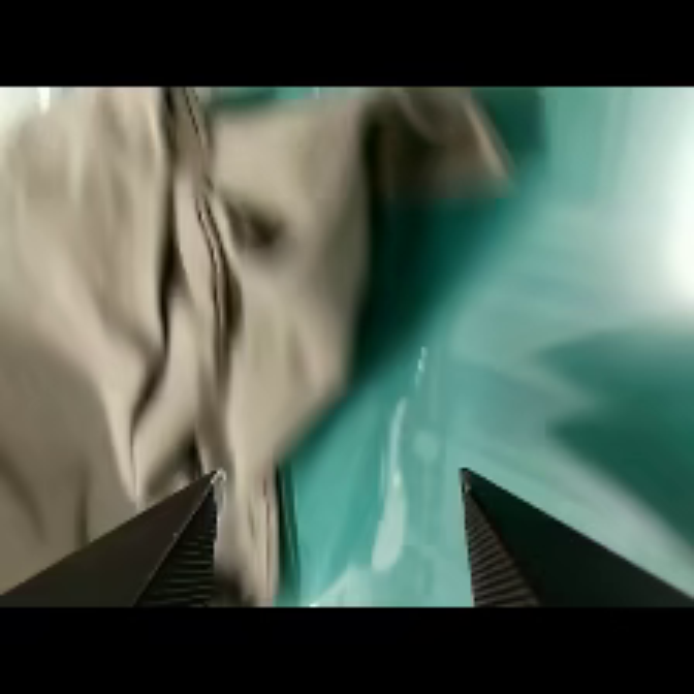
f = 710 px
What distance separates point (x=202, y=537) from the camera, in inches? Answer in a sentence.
The depth of point (x=202, y=537) is 6.0 in.
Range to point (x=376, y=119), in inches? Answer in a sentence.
The distance from the camera to point (x=376, y=119) is 7.8 in.
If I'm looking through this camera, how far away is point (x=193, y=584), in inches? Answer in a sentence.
In camera coordinates, point (x=193, y=584) has a depth of 5.8 in.
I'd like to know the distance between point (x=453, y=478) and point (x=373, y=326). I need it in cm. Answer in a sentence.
Measured in 3D, the distance from point (x=453, y=478) to point (x=373, y=326) is 5.3 cm.
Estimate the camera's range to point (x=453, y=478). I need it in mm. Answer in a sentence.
Point (x=453, y=478) is at a depth of 214 mm.
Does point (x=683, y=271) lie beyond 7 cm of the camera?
yes
